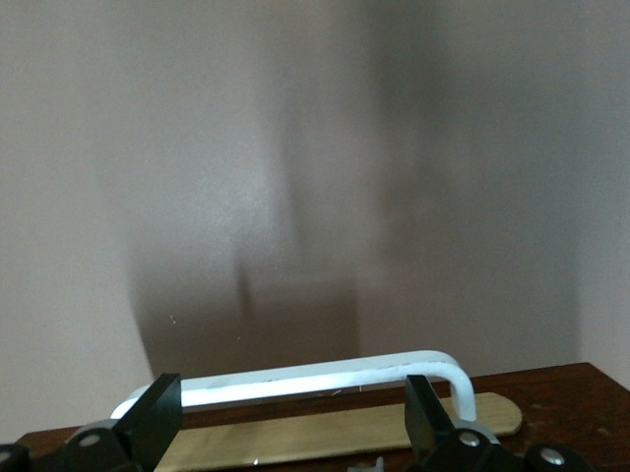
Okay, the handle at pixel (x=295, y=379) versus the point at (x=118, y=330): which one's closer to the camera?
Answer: That would be the handle at pixel (x=295, y=379).
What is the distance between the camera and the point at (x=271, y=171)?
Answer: Depth: 28.7 cm.
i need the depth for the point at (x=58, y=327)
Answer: It's about 31.9 cm away.
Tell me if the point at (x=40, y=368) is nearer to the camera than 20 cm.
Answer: No
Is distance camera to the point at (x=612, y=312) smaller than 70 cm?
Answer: Yes
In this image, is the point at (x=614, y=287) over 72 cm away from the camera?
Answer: No
